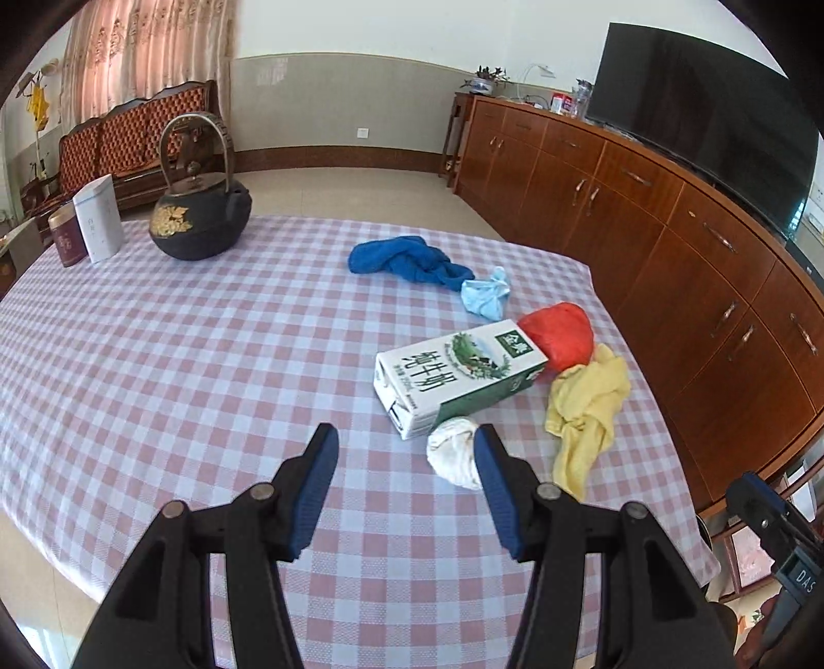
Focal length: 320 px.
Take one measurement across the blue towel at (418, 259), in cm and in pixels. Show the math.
Physical size ≈ 13.8 cm
Edge pixels: (352, 248), (470, 269)
Size in pixels = √((470 − 352)² + (269 − 248)²) = 120 px
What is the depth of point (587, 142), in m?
0.88
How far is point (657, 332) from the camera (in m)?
0.77
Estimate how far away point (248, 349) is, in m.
0.25
